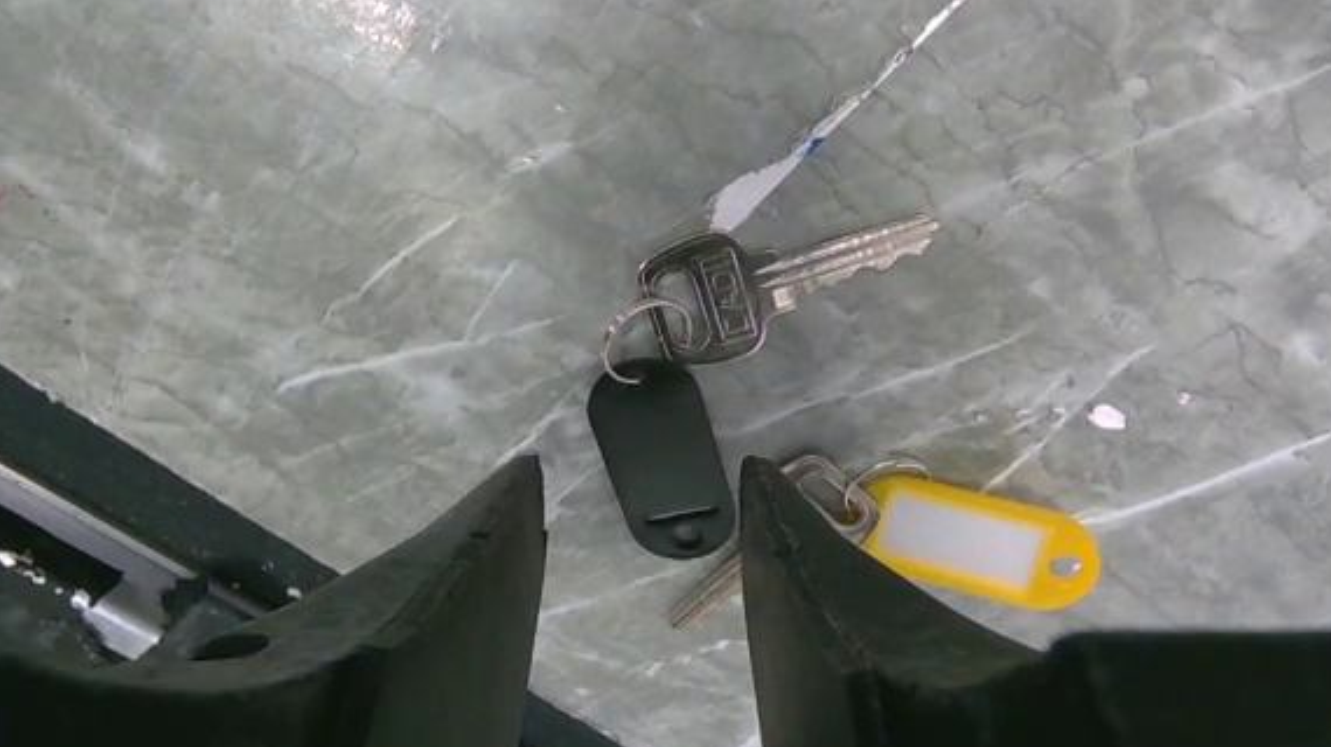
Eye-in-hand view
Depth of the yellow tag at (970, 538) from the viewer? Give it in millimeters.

184 mm

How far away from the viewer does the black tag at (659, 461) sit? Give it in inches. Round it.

7 in

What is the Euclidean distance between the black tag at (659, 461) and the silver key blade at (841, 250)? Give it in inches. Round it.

2 in

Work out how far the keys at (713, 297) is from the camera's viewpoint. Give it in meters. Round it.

0.17 m

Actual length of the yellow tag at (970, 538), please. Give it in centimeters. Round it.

4 cm

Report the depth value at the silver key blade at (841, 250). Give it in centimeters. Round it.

16 cm

